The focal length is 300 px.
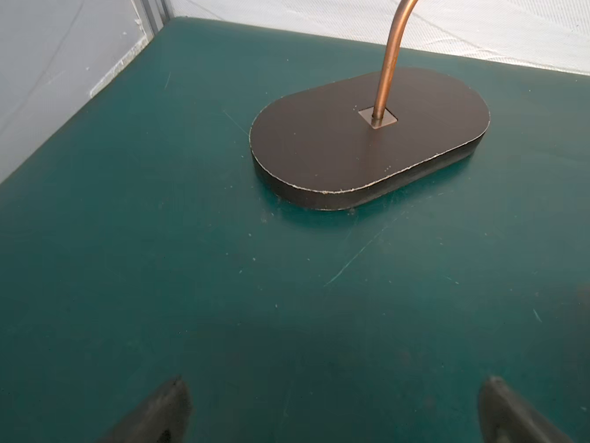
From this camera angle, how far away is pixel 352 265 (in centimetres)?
18.2

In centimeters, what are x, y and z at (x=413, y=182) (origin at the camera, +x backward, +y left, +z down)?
(-22.3, -9.4, -2.8)

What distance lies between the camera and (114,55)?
0.391 m

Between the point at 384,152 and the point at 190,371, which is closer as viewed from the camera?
the point at 190,371

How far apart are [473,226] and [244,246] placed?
0.158 metres

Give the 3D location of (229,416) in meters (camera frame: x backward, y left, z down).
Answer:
(-0.139, 0.029, 0.084)

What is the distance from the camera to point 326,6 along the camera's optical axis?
37.2 centimetres

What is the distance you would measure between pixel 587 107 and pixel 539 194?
16.4 cm

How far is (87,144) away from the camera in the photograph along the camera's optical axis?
0.263 metres

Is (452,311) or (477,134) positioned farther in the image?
(477,134)

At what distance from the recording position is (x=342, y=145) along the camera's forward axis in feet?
0.737

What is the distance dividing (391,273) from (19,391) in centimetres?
19.3

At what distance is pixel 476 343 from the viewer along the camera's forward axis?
148 mm

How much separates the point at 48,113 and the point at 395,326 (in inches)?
14.42

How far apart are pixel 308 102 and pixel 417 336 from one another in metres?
0.197

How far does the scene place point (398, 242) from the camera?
0.624 feet

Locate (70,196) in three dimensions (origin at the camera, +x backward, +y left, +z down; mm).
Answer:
(-228, 153, -16)

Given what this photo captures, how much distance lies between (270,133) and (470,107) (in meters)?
0.181

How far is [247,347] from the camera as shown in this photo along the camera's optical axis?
157 mm

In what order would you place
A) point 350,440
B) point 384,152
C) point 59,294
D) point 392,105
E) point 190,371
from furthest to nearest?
point 392,105 → point 384,152 → point 59,294 → point 190,371 → point 350,440

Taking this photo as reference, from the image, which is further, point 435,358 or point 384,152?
point 384,152

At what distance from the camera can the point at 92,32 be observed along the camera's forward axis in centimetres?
36.1

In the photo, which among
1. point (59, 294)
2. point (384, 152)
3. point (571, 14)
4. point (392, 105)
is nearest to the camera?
point (59, 294)
